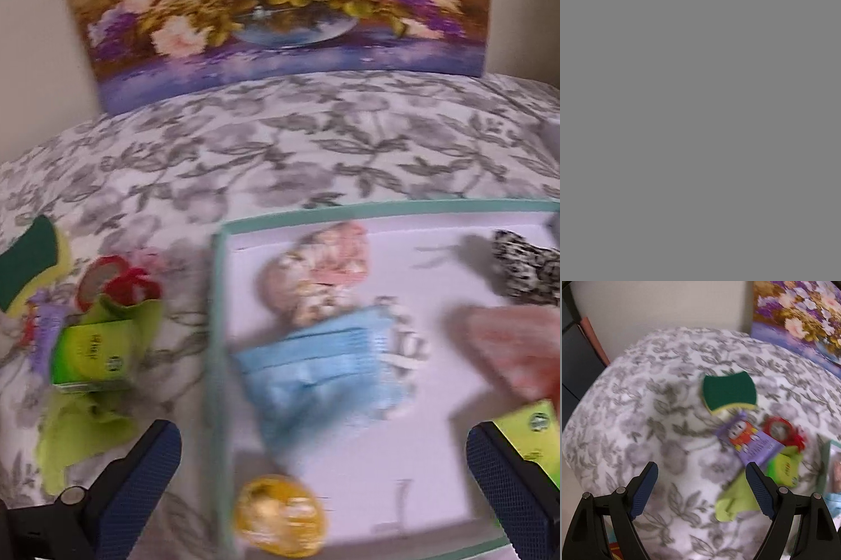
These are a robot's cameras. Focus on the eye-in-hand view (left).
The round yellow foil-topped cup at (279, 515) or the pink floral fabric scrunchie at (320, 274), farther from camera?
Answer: The pink floral fabric scrunchie is the more distant one.
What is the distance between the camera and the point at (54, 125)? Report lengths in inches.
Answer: I'd say 20.3 inches.
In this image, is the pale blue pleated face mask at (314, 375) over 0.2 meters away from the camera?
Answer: no
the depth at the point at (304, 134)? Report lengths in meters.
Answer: 0.351 meters.
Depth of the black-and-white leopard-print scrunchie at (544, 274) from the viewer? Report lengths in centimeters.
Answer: 19.2 centimeters from the camera.
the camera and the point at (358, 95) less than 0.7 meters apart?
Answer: yes
